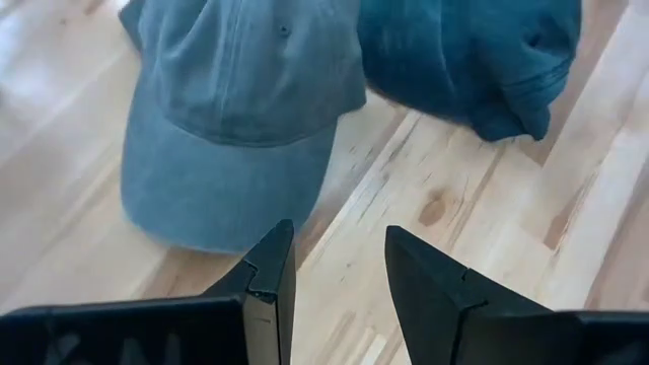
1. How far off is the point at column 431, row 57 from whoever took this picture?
The point at column 431, row 57 is at a depth of 27.6 cm.
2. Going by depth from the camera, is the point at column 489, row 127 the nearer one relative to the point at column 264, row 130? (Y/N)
N
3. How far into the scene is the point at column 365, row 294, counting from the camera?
The camera is separated from the point at column 365, row 294 by 25.8 cm.
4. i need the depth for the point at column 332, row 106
The point at column 332, row 106 is at a depth of 26.2 cm.
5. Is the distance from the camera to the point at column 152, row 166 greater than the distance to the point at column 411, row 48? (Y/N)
N
